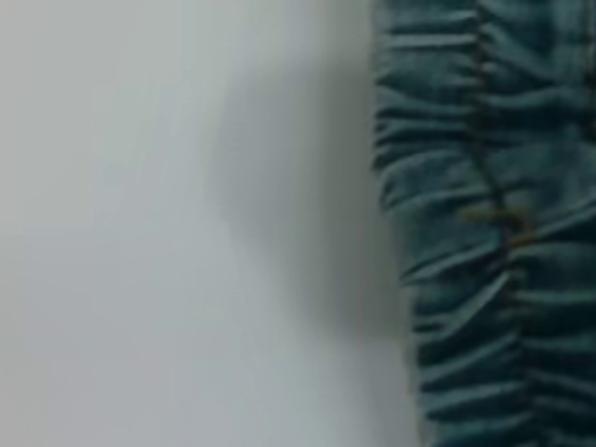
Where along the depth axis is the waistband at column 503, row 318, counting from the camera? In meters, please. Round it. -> 0.23 m
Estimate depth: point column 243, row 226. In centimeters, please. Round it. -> 25 cm
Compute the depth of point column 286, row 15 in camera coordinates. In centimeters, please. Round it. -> 27 cm
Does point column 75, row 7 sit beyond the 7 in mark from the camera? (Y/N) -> Y
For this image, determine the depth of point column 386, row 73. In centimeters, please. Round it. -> 26 cm
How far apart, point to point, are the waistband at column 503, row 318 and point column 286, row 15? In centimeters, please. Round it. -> 8 cm
